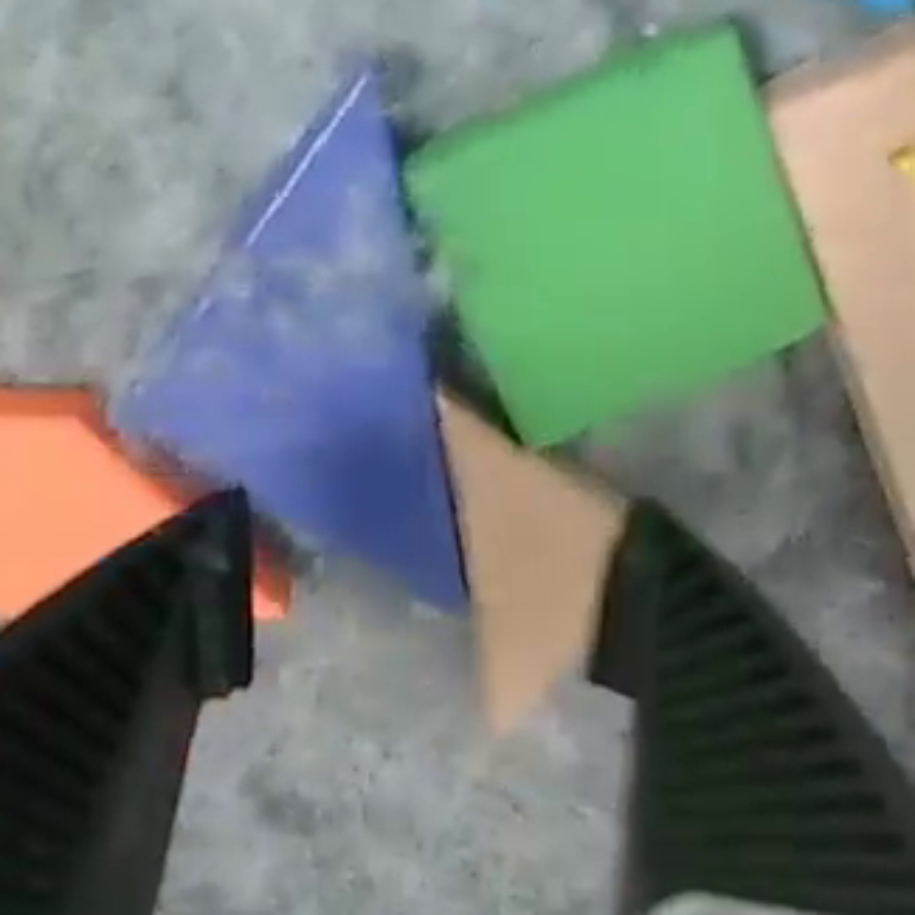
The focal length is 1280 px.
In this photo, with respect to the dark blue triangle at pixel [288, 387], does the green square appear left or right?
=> Right.
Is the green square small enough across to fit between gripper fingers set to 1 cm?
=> No.
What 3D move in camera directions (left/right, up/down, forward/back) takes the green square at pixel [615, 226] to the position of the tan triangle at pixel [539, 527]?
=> Left by 0.4 cm / down by 3.4 cm / forward by 2.0 cm.
